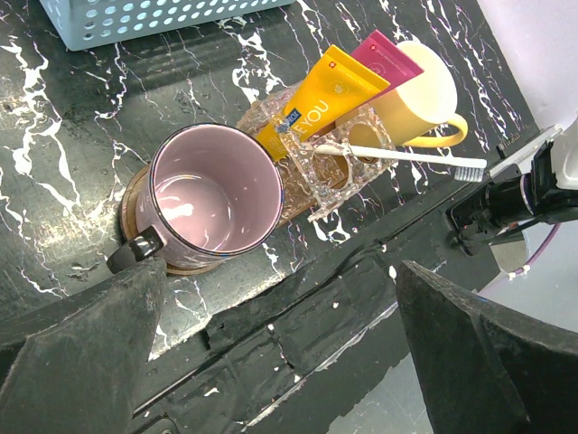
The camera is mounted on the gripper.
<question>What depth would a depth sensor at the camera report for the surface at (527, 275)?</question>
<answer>Its depth is about 58.5 centimetres.</answer>
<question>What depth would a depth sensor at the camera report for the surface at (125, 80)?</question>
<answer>Its depth is about 35.1 centimetres.</answer>
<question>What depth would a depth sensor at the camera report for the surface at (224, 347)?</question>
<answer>Its depth is about 34.6 centimetres.</answer>
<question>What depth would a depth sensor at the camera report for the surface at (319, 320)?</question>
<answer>Its depth is about 39.6 centimetres.</answer>
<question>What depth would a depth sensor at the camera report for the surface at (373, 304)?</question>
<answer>Its depth is about 43.2 centimetres.</answer>
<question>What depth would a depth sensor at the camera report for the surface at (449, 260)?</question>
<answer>Its depth is about 50.7 centimetres.</answer>
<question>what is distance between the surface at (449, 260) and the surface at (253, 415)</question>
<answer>Somewhere around 31.5 centimetres.</answer>
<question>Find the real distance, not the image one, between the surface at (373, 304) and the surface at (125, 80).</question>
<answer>~33.7 centimetres</answer>
